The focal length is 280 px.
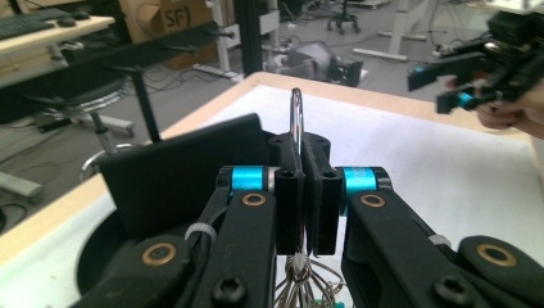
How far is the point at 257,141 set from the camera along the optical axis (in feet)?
1.157

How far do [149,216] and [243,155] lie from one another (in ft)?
0.418

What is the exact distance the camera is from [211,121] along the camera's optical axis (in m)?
0.521

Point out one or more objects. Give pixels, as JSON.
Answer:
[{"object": "keys", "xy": [302, 282]}, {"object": "ring", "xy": [295, 112]}]

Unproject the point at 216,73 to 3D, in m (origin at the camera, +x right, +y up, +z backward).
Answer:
(-0.444, 0.642, -2.254)

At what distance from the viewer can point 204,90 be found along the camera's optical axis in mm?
2055

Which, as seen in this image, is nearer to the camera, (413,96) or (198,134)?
(198,134)

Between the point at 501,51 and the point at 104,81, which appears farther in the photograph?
the point at 501,51

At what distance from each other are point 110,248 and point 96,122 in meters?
0.951

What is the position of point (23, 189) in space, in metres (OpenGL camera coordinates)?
(-1.084, -0.160, -1.208)

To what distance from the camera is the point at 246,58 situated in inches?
52.62

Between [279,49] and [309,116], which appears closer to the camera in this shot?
[309,116]

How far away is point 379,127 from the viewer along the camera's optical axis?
1.572ft

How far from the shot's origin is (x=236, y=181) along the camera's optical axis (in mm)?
89

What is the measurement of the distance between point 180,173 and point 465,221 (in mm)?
332

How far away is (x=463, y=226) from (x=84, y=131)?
1.969 m

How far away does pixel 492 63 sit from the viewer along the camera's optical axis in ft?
0.992

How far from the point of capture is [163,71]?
242.3 cm
